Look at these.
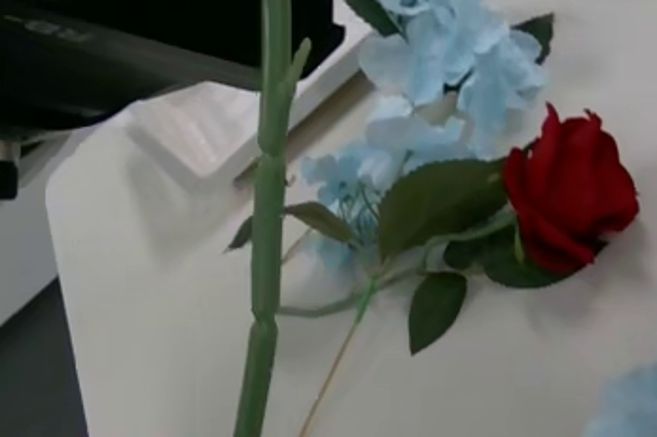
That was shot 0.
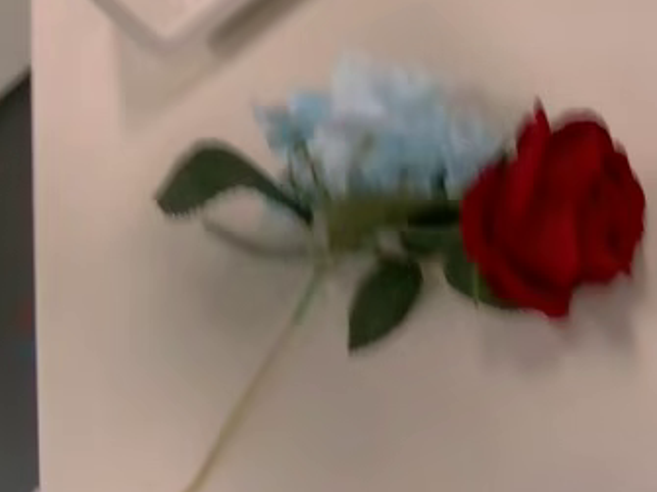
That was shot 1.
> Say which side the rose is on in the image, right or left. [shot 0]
right
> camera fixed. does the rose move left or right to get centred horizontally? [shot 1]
left
